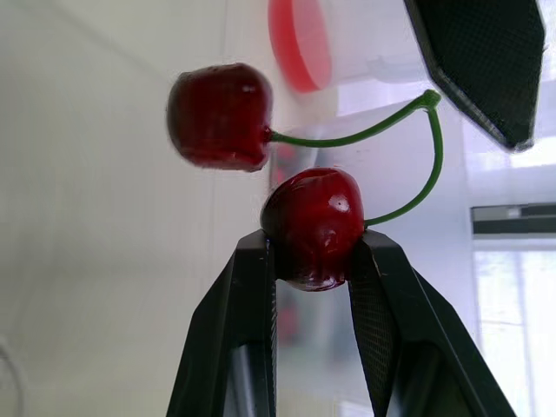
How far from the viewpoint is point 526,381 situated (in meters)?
0.64

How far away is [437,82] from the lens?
0.277ft

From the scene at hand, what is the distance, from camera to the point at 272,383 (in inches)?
2.48

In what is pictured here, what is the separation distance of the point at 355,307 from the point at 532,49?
7.4cm

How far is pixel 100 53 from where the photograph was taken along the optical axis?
0.24 metres

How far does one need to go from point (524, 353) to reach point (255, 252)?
784 mm

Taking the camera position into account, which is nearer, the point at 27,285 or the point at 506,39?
the point at 506,39

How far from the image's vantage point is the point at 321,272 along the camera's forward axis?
0.09 meters

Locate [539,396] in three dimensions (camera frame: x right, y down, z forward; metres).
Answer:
(0.478, 0.348, 0.621)

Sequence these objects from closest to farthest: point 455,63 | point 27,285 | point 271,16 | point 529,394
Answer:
point 455,63, point 27,285, point 271,16, point 529,394

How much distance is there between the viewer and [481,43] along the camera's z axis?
81mm

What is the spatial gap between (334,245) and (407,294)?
0.02 metres

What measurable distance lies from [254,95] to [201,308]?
0.174 feet

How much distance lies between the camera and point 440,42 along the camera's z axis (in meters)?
0.08

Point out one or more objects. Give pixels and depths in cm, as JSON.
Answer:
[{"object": "free cherry", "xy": [219, 115], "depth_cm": 8.6}, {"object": "held cherry", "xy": [314, 228], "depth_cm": 8.4}]

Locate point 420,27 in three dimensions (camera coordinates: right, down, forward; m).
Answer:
(0.034, -0.043, 0.081)

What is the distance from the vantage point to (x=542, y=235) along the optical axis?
2.148ft

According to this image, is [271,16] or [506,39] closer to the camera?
[506,39]
